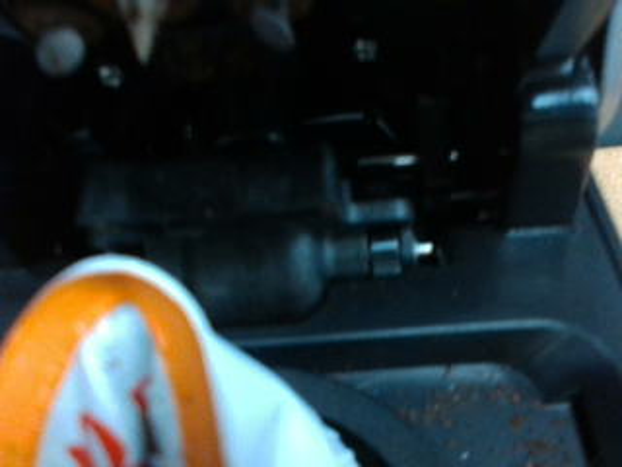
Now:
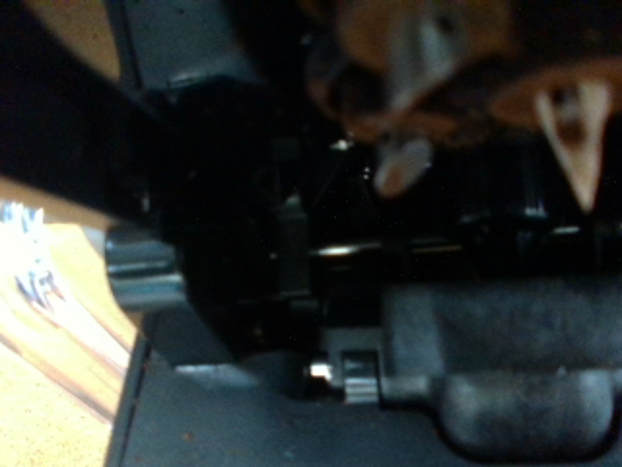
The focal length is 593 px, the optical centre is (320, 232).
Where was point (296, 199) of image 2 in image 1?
[87, 133]
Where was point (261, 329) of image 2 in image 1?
[63, 251]
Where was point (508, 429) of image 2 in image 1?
[236, 301]
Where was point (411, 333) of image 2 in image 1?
[103, 192]
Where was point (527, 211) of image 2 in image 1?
[264, 134]
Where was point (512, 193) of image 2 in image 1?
[252, 120]
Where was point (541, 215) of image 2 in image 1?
[276, 138]
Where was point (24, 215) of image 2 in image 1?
out of view
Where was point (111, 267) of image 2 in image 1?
out of view
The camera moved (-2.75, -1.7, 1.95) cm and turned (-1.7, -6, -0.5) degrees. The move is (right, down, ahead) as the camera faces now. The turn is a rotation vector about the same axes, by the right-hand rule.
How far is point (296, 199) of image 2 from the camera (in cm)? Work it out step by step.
In image 1: (87, 133)
Lens distortion: small
With the camera's turn undone = (87, 133) rotated by (1.7, 6, 0.5) degrees = (156, 117)
Parallax in x = 156 - 296 = -140 px
Pixels from centre = 156 - 320 = -164 px
Depth = (focal length * move right - pixels from centre * move ahead) / parallax = (593 * (-2.75) - (-164) * 1.95) / (-140) = (-1630.75 - (-319.8)) / (-140) = -1310.95 / (-140) = 9.4 cm
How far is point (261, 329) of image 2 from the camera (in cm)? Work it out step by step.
In image 1: (63, 251)
Lens distortion: small
With the camera's turn undone = (63, 251) rotated by (1.7, 6, 0.5) degrees = (134, 231)
Parallax in x = 134 - 261 = -127 px
Pixels from centre = 134 - 320 = -186 px
Depth = (focal length * move right - pixels from centre * move ahead) / parallax = (593 * (-2.75) - (-186) * 1.95) / (-127) = (-1630.75 - (-362.7)) / (-127) = -1268.05 / (-127) = 10.0 cm
